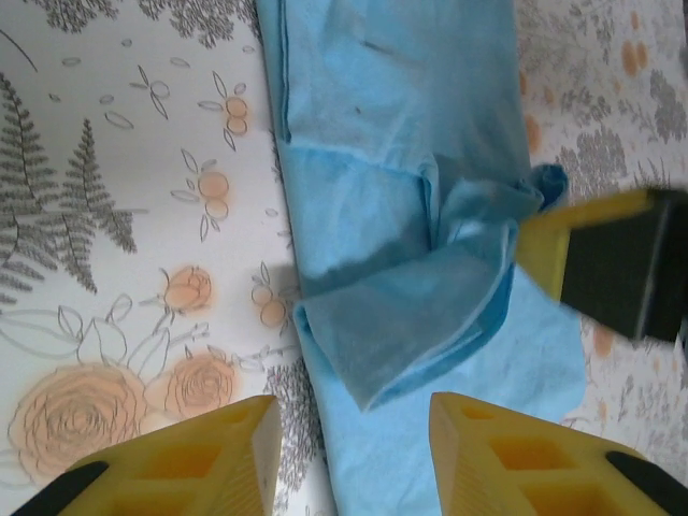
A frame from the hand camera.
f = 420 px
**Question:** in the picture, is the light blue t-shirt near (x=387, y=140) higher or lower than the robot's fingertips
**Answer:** higher

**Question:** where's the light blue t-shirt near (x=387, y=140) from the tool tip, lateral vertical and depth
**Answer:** 18 millimetres right, 32 millimetres up, 154 millimetres forward

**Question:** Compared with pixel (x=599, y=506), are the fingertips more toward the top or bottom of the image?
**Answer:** top

